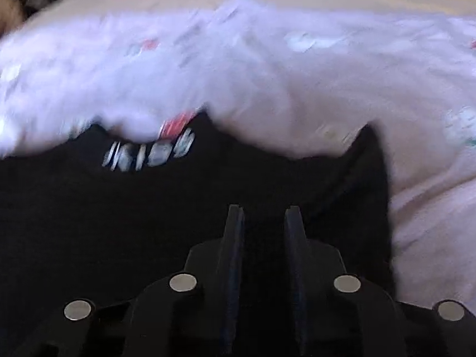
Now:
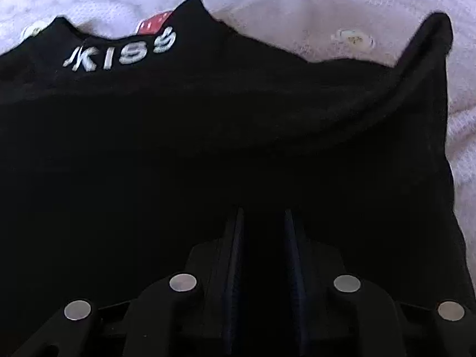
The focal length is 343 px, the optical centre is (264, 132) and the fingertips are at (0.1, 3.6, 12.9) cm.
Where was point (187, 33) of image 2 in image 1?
[199, 140]
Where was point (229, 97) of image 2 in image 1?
[231, 194]
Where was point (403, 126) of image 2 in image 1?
[358, 203]
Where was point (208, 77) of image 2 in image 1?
[217, 178]
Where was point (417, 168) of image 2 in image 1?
[361, 238]
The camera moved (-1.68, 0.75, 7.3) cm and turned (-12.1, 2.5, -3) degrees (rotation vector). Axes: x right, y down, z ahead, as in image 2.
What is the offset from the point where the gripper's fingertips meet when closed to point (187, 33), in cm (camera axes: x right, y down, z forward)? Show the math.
Match in image 1: (199, 140)
Lens distortion: too large to triangulate
Estimated depth ≈ 22.7 cm
Right of the camera ≈ -5.3 cm
Down from the camera ≈ -6.9 cm
From the fingertips = (right, down, depth) − fingertips = (-5.3, -6.9, 22.7) − (0.1, 3.6, 12.9) = (-5.4, -10.5, 9.8) cm
Is that point where the fingertips would close? no
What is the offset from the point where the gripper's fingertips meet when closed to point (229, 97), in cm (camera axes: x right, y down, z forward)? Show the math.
Match in image 1: (231, 194)
Lens distortion: too large to triangulate
Estimated depth ≈ 16.7 cm
Right of the camera = (x − centre x) × depth / focal length = (229 − 264) × 16.7 / 343 = -1.7 cm
Down from the camera = (y − centre y) × depth / focal length = (97 − 132) × 16.7 / 343 = -1.7 cm
From the fingertips = (right, down, depth) − fingertips = (-1.7, -1.7, 16.7) − (0.1, 3.6, 12.9) = (-1.8, -5.3, 3.8) cm
Is that point where the fingertips would close? no
